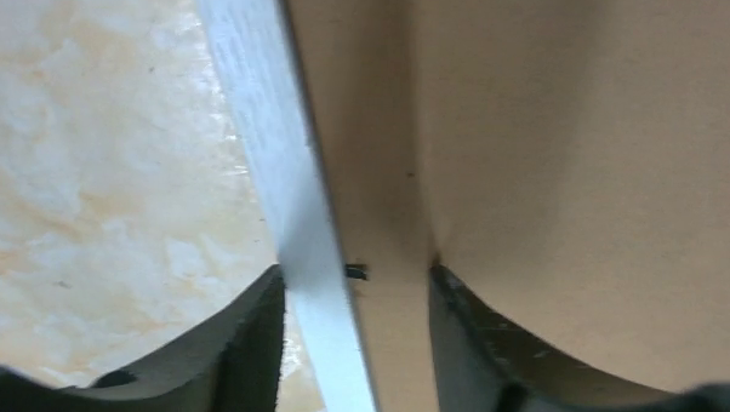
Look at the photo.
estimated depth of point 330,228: 0.164 m.
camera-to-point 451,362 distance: 0.115 m.
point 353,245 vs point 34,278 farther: Point 34,278.
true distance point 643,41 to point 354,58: 0.070 m.
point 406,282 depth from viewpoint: 0.174 m.
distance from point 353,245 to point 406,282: 0.023 m.
